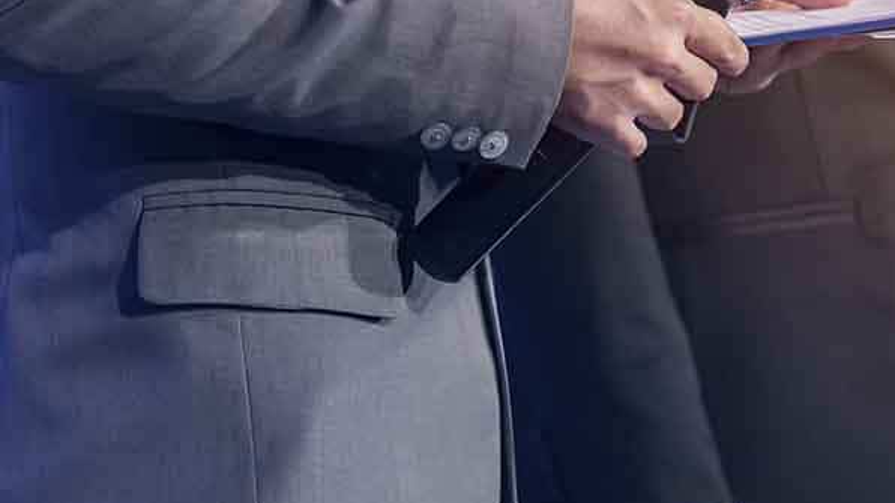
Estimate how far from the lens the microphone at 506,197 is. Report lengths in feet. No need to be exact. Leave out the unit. 5
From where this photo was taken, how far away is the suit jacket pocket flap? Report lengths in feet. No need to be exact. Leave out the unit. 5
